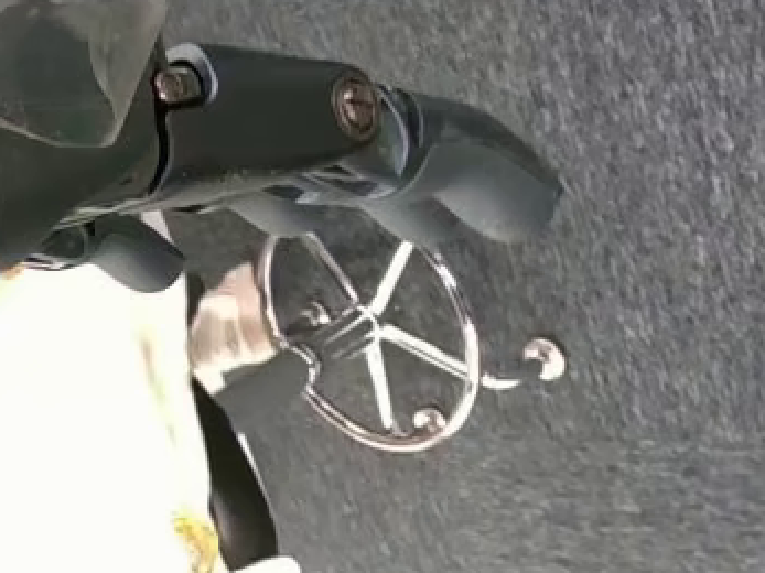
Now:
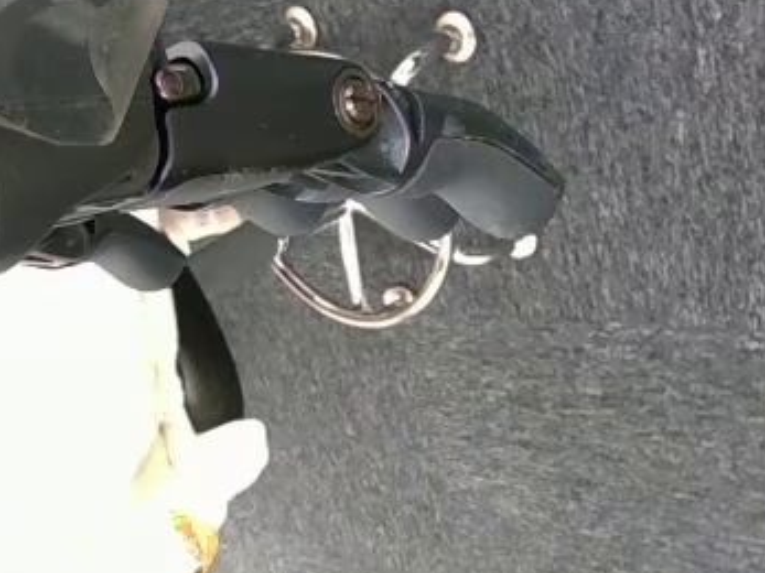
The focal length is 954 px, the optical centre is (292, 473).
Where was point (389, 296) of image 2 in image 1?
[419, 418]
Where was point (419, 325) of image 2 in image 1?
[451, 446]
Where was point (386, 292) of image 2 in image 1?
[417, 414]
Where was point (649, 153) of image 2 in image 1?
[671, 276]
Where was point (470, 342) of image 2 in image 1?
[503, 462]
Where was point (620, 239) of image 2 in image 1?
[648, 358]
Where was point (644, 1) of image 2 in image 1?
[656, 134]
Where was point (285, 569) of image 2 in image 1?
out of view
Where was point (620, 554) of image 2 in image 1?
out of view
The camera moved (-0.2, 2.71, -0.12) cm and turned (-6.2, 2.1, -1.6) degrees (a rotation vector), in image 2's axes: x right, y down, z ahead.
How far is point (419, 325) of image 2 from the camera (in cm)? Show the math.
Same point in image 1: (451, 446)
Lens distortion: small
Without the rotation = (451, 446) rotated by (6.2, -2.1, 1.6) degrees = (419, 346)
Parallax in y = 346 - 325 = 21 px
Pixels from centre = 346 - 473 = -127 px
Depth = (focal length · move down - pixels from centre · move ahead) / parallax = (954 · 2.71 - (-127) · (-0.12)) / 21 = (2585.34 - 15.24) / 21 = 2570.1 / 21 = 122.4 cm
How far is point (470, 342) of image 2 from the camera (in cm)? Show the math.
Same point in image 1: (503, 462)
Lens distortion: small
Without the rotation = (503, 462) rotated by (6.2, -2.1, 1.6) degrees = (470, 364)
Parallax in y = 364 - 342 = 22 px
Pixels from centre = 364 - 473 = -109 px
Depth = (focal length · move down - pixels from centre · move ahead) / parallax = (954 · 2.71 - (-109) · (-0.12)) / 22 = (2585.34 - 13.08) / 22 = 2572.26 / 22 = 116.9 cm
